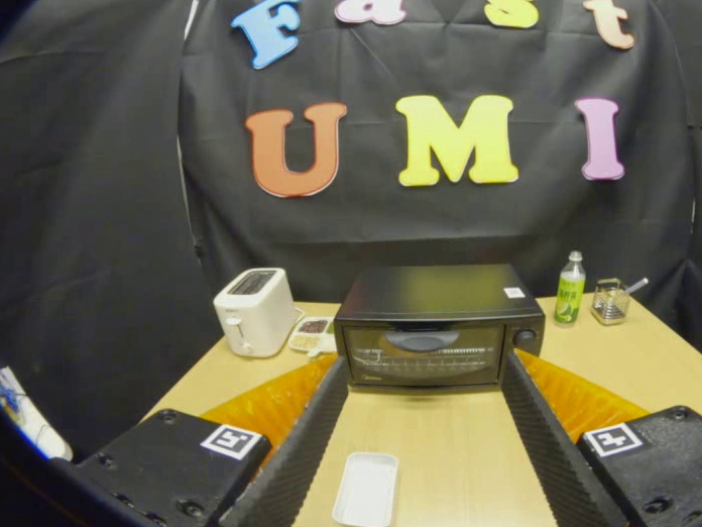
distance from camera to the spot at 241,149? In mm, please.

941 millimeters.

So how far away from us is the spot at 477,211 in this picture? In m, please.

0.880 meters.

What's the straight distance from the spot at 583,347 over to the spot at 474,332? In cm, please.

33.0 centimeters.

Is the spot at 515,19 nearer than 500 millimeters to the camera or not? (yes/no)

No.

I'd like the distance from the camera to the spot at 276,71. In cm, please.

85.6 centimeters.

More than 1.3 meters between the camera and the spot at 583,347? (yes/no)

No.

